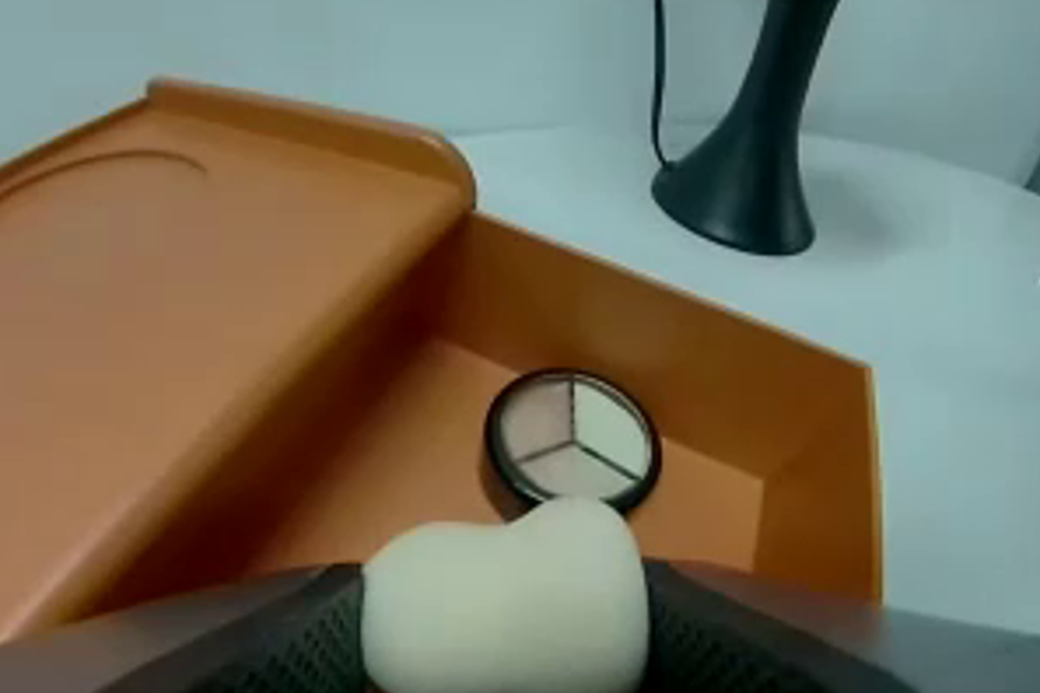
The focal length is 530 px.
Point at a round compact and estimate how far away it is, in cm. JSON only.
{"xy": [576, 439], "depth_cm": 14.5}
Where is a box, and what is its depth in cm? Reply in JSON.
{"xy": [782, 414], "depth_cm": 13.9}
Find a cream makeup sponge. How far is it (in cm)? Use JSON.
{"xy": [502, 617], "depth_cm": 7.9}
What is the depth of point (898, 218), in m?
0.32
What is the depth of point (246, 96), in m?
0.16
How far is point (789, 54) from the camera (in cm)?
23.1
